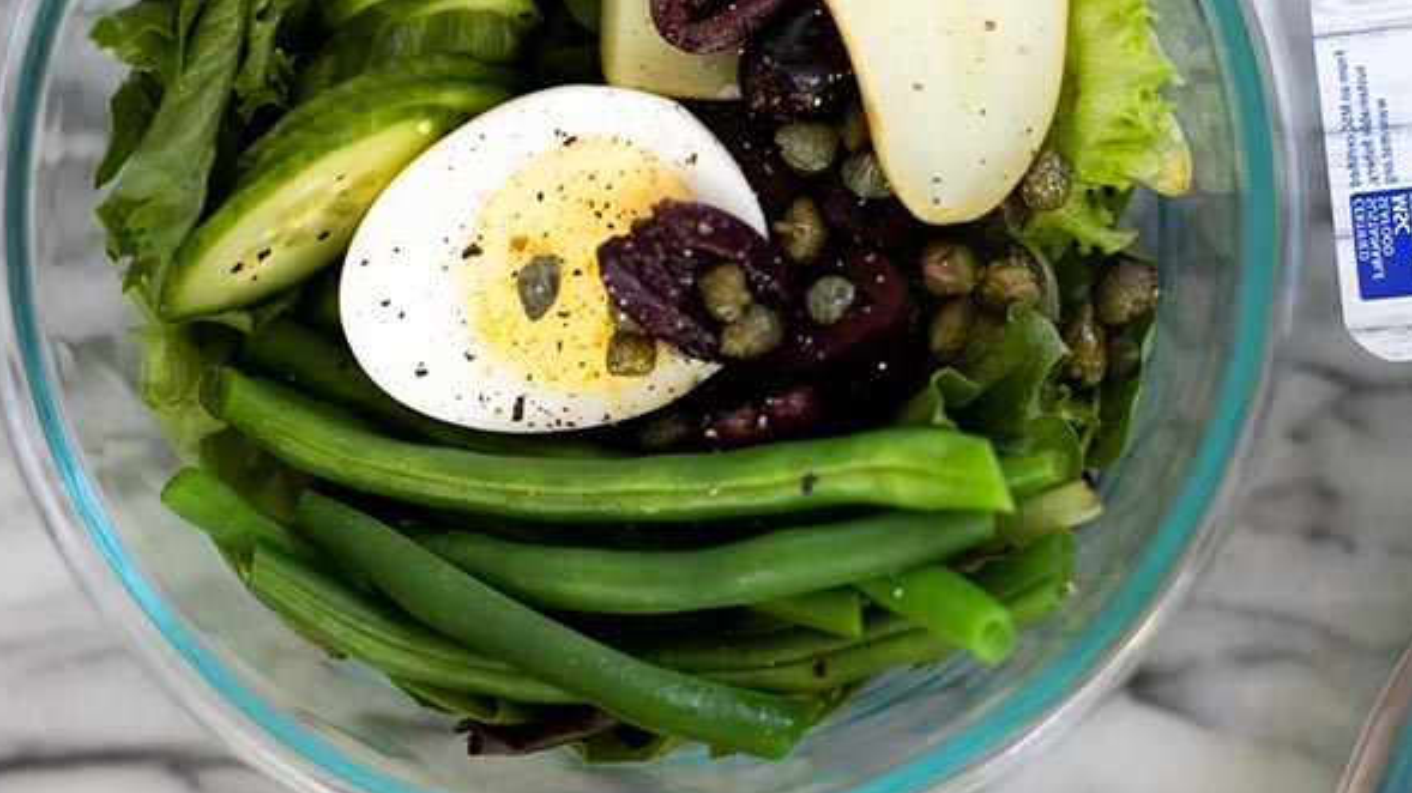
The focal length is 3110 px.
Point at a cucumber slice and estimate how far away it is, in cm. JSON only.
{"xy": [303, 202], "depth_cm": 38.8}
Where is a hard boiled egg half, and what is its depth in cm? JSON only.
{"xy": [521, 221], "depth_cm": 39.4}
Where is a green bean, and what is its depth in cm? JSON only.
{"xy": [617, 482], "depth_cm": 38.8}
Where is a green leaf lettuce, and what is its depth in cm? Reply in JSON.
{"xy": [1111, 106], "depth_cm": 39.8}
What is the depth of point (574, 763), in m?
0.423
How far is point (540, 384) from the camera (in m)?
0.400
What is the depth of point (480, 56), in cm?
39.3
